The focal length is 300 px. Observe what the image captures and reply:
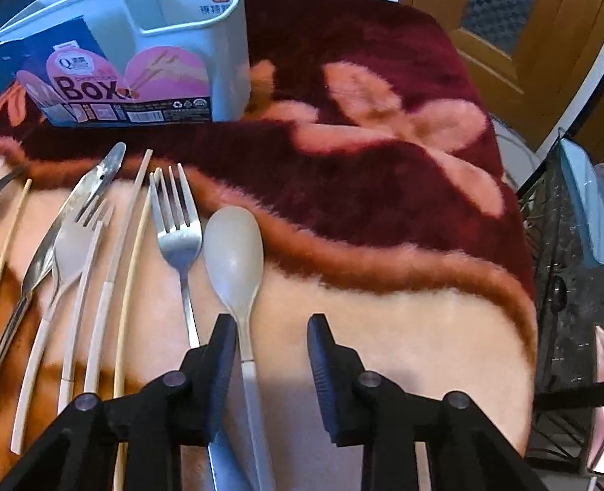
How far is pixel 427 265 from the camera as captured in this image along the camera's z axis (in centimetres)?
14.3

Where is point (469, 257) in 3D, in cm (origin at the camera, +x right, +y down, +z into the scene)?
(9.1, 0.6, 14.6)

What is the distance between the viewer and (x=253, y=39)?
23.3 cm

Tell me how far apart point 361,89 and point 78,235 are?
217mm

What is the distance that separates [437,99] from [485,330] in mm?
177

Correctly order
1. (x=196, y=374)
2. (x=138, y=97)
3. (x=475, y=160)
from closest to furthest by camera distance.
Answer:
(x=196, y=374)
(x=138, y=97)
(x=475, y=160)

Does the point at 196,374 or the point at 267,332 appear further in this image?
the point at 267,332

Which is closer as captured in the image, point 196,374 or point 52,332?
point 196,374

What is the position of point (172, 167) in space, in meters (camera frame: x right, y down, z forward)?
(-0.075, -0.046, 0.161)

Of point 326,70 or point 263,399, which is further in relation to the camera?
point 326,70

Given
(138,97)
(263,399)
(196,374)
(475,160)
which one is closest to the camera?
(196,374)

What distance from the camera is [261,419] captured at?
0.362 feet

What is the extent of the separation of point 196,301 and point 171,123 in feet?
0.412

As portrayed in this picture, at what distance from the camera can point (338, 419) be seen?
6.8cm

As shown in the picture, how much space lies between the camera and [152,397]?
6.4cm

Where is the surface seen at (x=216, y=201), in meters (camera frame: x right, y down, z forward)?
(-0.045, -0.023, 0.153)

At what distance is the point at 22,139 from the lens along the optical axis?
0.177 metres

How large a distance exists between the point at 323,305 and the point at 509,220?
0.433 feet

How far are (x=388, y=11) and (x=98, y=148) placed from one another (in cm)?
36.7

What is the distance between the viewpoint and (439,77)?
0.724 ft

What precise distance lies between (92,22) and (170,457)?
17.8 cm

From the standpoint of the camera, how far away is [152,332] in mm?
123

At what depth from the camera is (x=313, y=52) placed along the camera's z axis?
0.735ft
